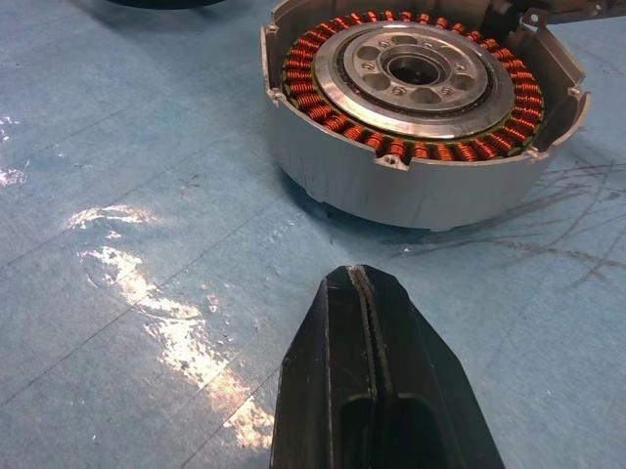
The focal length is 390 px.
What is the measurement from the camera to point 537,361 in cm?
9.8

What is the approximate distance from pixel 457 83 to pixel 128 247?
11.2 cm

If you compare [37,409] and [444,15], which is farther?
[444,15]

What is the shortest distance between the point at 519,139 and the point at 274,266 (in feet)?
0.255

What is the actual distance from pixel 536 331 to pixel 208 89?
139 millimetres

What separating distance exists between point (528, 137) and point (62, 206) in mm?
139

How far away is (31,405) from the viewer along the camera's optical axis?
86mm

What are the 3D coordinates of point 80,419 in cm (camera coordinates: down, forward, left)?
(4.1, 8.5, 5.0)

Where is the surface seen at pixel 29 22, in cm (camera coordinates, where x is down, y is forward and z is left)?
(-9.4, 16.9, 12.3)

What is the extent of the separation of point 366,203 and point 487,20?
9.2 cm

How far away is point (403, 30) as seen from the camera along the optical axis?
0.436 ft

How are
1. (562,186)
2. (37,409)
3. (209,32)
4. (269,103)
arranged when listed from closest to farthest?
(37,409)
(269,103)
(562,186)
(209,32)

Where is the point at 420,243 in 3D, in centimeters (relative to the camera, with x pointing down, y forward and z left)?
(0.2, 11.6, -3.4)

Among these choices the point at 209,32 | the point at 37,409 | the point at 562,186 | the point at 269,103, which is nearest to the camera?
the point at 37,409

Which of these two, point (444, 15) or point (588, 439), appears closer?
point (588, 439)

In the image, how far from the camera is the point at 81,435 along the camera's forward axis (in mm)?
83

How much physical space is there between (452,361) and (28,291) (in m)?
0.104

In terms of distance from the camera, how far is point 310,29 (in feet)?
0.446

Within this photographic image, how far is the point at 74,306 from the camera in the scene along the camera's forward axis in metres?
0.099

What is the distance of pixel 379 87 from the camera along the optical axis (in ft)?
0.396

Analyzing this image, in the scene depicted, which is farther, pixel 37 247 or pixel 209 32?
pixel 209 32

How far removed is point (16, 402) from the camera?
0.086 metres

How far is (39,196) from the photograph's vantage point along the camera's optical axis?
0.117 m
